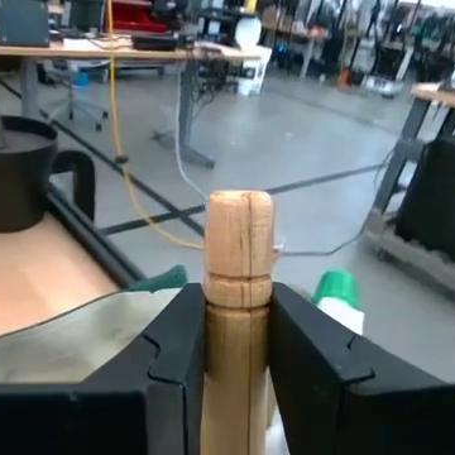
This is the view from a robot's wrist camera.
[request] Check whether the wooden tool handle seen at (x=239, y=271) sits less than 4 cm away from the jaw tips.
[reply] yes
